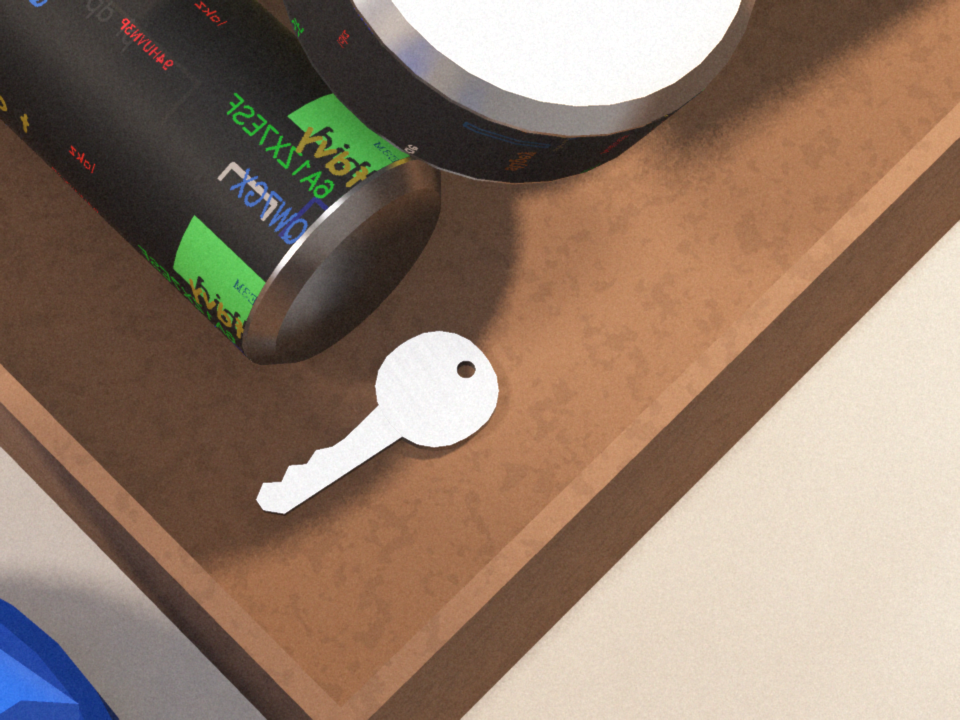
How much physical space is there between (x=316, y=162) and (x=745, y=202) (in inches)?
4.06

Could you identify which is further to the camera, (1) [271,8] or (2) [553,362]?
(1) [271,8]

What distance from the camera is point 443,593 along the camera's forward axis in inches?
16.39

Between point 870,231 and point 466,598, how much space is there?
98 mm

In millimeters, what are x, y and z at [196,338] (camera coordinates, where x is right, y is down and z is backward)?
(-59, -4, -435)

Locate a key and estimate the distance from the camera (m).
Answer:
(404, 413), 0.426 m

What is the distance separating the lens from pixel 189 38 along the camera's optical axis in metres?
0.400

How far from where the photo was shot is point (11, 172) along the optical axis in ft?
1.470

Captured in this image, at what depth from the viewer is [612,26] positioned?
366 mm

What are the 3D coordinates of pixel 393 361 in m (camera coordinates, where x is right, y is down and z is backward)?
(-0.018, 0.000, -0.430)

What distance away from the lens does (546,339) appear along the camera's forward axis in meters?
0.435

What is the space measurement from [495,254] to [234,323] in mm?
67

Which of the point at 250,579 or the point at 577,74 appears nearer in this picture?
the point at 577,74

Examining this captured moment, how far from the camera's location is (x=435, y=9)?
35.5 cm

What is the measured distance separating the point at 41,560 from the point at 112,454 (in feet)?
0.083

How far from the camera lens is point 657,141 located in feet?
1.481

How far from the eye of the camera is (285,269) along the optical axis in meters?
0.388

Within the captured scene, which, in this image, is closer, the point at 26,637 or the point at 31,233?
the point at 26,637
